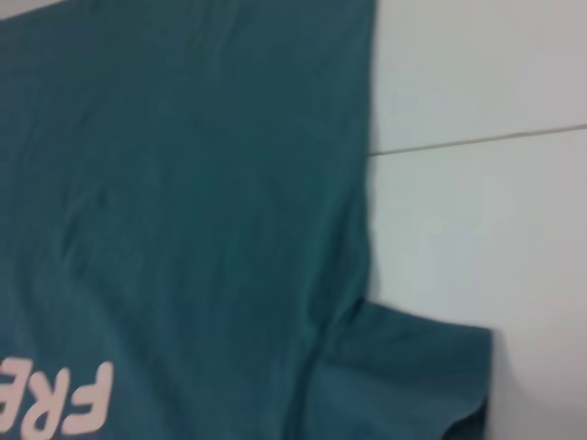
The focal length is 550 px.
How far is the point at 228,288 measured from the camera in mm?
389

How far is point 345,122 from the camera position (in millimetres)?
433

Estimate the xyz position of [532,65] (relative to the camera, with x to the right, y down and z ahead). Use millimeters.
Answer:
(167, -112, 401)

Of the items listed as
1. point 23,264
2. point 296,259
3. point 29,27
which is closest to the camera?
point 296,259

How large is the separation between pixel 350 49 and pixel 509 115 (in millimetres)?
152

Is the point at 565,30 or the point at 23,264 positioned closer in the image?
the point at 565,30

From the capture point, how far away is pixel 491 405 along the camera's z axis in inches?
11.68

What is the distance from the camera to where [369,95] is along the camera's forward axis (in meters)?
0.44

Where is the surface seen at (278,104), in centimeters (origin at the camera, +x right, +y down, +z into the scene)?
(-1.7, -9.8, 46.9)

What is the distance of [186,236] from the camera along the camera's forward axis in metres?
0.43

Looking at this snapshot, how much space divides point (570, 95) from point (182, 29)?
37.8 centimetres

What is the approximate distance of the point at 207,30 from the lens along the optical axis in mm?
557

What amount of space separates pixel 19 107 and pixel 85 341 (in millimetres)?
319

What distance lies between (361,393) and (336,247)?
0.10 metres

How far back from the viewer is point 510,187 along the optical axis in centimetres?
35.8

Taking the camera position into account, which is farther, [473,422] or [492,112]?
[492,112]

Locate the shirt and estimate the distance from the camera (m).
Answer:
[184, 183], 0.458 m

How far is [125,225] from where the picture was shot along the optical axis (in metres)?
0.46
